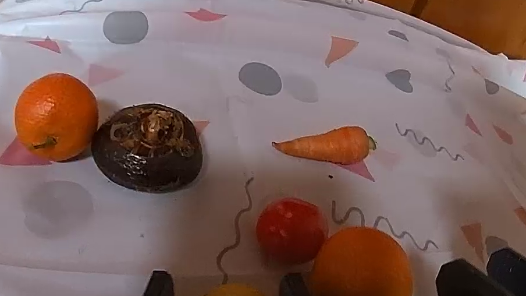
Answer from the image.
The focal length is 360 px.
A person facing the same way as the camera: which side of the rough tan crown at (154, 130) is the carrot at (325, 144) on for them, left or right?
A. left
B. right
B. right

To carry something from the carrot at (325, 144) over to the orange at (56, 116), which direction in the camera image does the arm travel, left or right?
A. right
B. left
B. left

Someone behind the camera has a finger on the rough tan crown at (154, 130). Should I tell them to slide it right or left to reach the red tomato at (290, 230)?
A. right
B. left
A. right

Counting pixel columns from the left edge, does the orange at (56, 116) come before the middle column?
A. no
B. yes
B. yes

